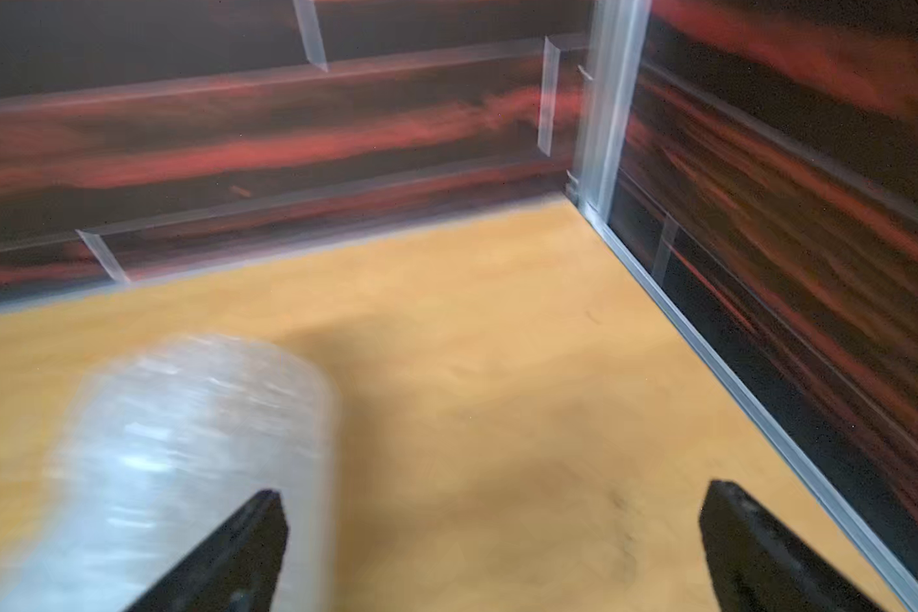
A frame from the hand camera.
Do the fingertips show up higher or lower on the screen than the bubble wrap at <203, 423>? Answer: Lower
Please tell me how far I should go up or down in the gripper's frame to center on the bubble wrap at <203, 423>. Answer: 5 centimeters down
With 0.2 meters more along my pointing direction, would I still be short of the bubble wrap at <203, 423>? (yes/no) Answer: No
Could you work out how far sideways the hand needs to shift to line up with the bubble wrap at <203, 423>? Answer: 11 centimeters left
